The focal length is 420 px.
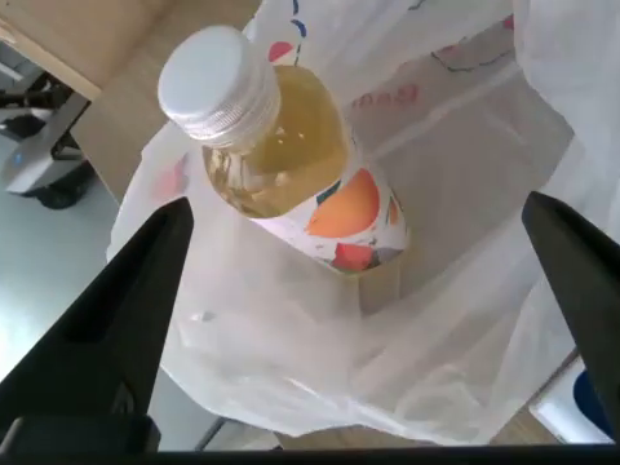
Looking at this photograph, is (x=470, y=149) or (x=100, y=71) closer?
(x=470, y=149)

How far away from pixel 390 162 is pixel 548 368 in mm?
158

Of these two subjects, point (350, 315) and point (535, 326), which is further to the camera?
point (350, 315)

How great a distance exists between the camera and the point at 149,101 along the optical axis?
1.448 feet

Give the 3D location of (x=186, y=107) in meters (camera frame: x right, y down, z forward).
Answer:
(-0.039, -0.040, 0.135)

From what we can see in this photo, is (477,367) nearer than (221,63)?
No

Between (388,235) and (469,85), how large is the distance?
11.5 centimetres

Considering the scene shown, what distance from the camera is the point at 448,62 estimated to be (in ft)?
0.873

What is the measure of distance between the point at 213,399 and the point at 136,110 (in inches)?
13.68

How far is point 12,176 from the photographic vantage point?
4.757ft

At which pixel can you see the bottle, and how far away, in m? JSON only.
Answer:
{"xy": [284, 141], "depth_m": 0.157}

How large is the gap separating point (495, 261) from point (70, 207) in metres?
1.747

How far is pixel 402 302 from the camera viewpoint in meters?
0.233

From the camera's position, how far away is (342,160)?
17.1cm

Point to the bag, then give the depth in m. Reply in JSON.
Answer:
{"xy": [299, 363], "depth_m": 0.218}

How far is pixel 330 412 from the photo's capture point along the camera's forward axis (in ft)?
0.657

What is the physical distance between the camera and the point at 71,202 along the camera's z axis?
5.217ft

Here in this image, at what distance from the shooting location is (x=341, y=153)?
0.170 meters

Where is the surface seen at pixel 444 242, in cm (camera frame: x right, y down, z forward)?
(7.6, 0.5, 23.6)
